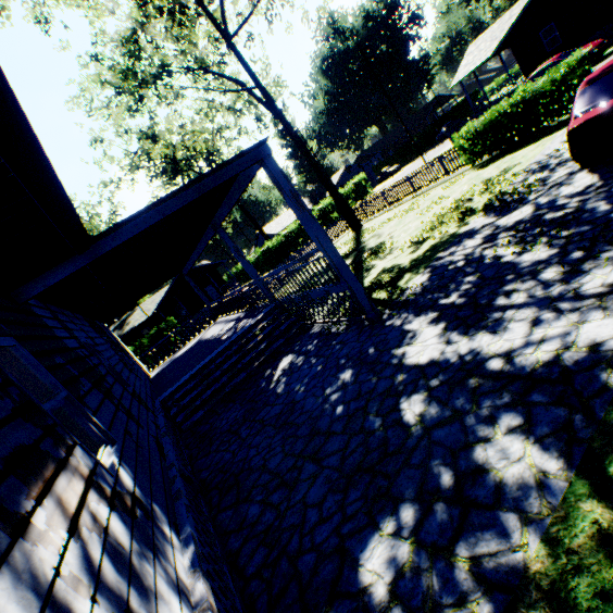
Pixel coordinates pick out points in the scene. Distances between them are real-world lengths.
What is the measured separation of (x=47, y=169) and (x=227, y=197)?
6.72 m

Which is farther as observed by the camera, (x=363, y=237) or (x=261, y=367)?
(x=363, y=237)

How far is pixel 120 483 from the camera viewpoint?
310cm

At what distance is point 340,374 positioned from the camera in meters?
6.73

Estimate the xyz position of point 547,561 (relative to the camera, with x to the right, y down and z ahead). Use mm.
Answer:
(1646, 1741, 2294)

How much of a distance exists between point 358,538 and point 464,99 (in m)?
71.3

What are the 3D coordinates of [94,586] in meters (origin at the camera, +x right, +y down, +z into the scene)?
(-1.06, 1.40, 1.74)

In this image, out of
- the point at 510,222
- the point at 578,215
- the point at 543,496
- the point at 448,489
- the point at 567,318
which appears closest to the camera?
the point at 543,496

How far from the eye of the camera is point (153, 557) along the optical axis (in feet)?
8.32

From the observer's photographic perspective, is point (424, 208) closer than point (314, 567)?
No

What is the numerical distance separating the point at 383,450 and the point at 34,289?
18.0 feet

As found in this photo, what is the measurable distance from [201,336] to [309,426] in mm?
14339

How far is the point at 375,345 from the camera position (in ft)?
22.5

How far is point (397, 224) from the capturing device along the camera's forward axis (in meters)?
16.6

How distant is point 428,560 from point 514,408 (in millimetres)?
1703

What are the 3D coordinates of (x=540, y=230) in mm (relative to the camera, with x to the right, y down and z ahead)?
(4420, -1419, 6451)

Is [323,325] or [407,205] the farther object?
[407,205]

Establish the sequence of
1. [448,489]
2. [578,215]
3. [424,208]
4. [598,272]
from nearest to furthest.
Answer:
[448,489] < [598,272] < [578,215] < [424,208]

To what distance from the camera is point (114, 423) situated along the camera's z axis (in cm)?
453

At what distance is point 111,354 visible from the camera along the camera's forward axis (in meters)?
10.1

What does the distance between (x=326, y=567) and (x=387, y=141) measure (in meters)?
78.1

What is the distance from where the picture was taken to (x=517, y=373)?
3.88 meters

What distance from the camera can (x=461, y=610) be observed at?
2.36 meters
